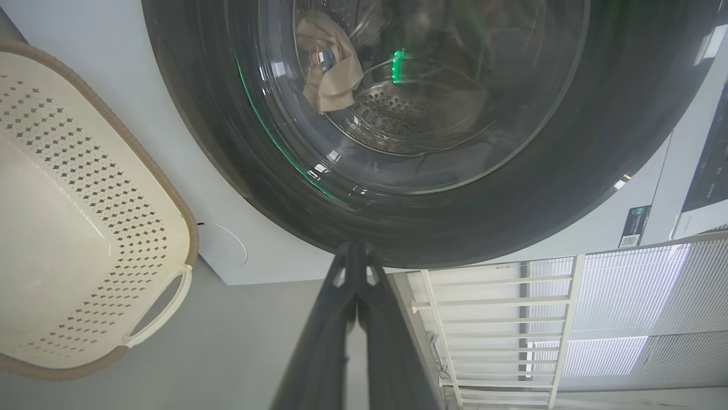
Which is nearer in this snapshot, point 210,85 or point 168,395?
point 210,85

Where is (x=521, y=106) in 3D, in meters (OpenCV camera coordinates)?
(0.165, -0.096, 0.288)

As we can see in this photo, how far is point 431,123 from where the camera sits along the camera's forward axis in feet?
1.122

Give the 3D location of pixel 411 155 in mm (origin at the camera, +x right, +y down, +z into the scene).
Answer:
(60, -54, 350)

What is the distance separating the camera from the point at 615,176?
9.76 inches

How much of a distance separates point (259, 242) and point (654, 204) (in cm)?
52.4

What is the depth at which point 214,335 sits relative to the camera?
50.3 cm

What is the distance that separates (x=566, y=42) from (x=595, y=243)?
24.7 centimetres

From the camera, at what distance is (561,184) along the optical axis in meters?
0.268

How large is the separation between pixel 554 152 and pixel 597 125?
0.132ft

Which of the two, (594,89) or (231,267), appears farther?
(231,267)

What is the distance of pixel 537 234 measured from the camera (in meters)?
0.295

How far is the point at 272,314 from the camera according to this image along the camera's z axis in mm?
654

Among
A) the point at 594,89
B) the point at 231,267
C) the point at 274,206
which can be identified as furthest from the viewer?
the point at 231,267

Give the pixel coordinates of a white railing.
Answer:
[512,319]

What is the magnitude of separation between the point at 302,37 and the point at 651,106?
0.355m

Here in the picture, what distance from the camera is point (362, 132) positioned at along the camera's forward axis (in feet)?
1.215

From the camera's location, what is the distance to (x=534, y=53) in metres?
0.263
